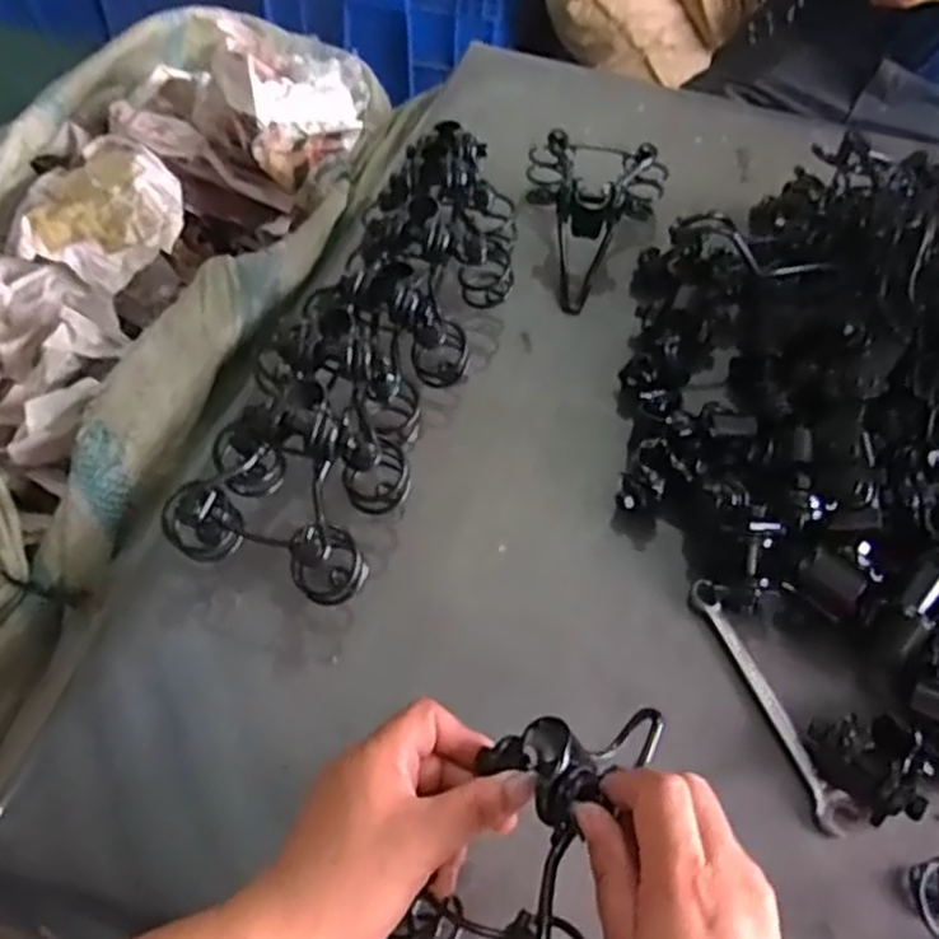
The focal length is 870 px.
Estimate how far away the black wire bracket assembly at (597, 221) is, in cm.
76.8
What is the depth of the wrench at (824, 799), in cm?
54.3
